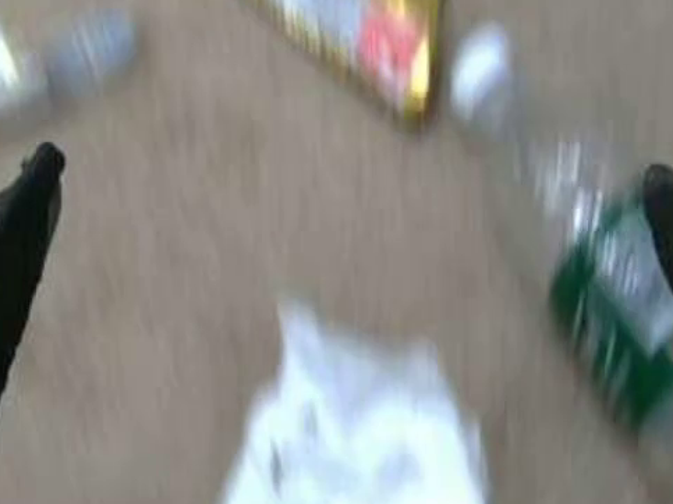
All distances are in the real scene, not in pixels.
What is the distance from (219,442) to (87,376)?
0.058 metres

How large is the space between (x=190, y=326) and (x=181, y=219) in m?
0.041

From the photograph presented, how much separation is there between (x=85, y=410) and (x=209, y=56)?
15.0cm

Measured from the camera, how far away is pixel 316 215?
0.314m

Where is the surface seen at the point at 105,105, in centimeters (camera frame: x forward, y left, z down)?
(32.7, 11.4, -5.4)

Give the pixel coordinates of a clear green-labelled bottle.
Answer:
(626, 325)

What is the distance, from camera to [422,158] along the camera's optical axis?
33.3 centimetres

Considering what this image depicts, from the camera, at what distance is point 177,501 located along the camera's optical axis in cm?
25.9

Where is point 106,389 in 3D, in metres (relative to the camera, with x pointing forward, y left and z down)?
(0.272, 0.093, 0.041)

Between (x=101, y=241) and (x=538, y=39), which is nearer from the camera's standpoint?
(x=101, y=241)

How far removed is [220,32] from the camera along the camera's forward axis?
1.161 ft

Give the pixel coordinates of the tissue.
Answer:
(360, 475)

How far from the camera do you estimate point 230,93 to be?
337mm

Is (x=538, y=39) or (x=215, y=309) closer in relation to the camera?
(x=215, y=309)

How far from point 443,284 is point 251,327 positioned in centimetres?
8.7

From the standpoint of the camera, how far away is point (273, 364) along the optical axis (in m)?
0.288

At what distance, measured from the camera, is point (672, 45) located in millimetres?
386

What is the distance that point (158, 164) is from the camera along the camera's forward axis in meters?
0.316
